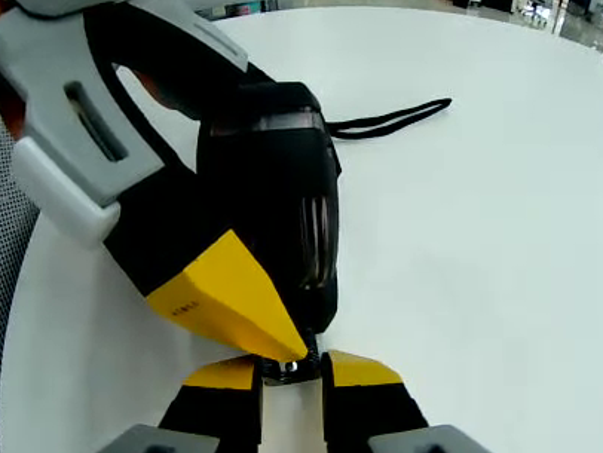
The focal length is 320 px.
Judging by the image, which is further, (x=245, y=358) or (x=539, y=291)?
(x=539, y=291)

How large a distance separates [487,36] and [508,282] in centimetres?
44.9

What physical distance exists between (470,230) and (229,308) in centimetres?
14.5

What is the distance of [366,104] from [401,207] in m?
0.11

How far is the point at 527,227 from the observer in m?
0.16

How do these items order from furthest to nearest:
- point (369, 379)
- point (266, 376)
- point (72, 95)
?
point (266, 376) > point (369, 379) > point (72, 95)

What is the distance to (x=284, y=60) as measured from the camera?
0.960ft

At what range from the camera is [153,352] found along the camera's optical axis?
5.05 inches

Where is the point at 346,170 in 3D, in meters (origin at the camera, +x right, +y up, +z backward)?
(0.028, 0.035, -0.193)

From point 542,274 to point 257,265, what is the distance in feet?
0.54

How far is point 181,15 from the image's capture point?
108mm

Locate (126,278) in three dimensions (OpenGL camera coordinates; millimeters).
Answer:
(-95, -30, -151)

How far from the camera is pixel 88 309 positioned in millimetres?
139

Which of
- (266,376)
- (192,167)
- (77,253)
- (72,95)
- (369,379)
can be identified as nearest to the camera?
(72,95)

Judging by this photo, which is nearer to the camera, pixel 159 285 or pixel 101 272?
pixel 159 285

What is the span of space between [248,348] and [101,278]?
0.383 feet

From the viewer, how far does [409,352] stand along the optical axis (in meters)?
0.13

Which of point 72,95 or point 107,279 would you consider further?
point 107,279

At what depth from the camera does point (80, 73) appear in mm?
62

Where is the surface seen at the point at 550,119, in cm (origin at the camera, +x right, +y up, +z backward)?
(25.8, 10.5, -23.5)

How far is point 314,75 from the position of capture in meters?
0.27

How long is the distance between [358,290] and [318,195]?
7.2 cm

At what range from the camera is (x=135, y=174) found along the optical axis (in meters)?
0.07
